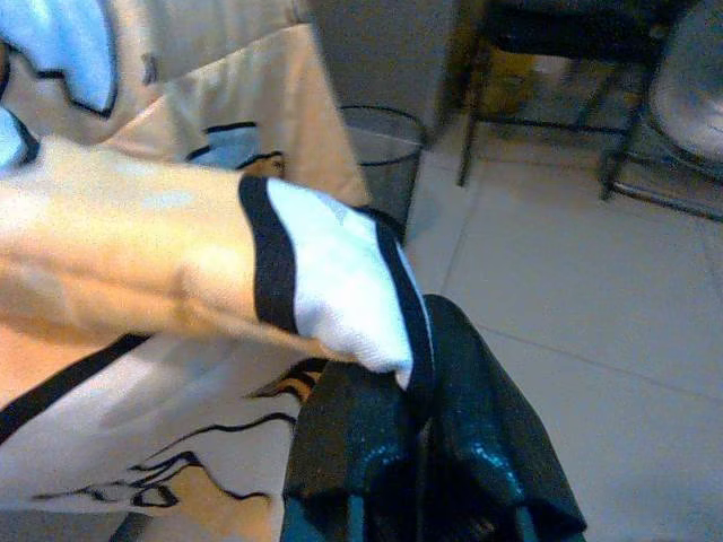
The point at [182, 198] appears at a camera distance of 80 mm.
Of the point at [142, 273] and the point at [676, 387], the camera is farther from the point at [676, 387].
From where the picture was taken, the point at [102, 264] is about 75 mm away.
